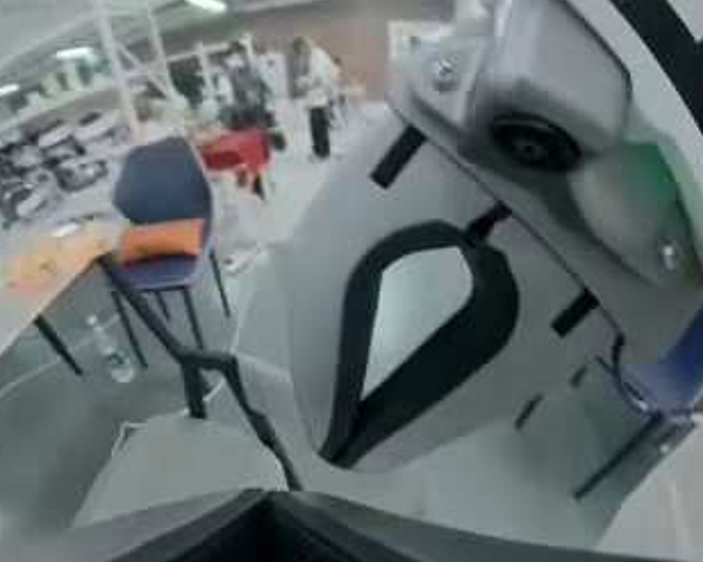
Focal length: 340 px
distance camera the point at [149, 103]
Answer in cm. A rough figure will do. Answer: 219 centimetres
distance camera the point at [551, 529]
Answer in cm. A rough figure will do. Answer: 85 centimetres
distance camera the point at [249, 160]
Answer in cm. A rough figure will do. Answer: 276 centimetres
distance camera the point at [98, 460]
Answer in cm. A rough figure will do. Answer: 93 centimetres
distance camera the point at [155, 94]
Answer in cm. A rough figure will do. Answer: 228 centimetres
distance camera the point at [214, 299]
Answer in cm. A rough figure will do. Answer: 172 centimetres
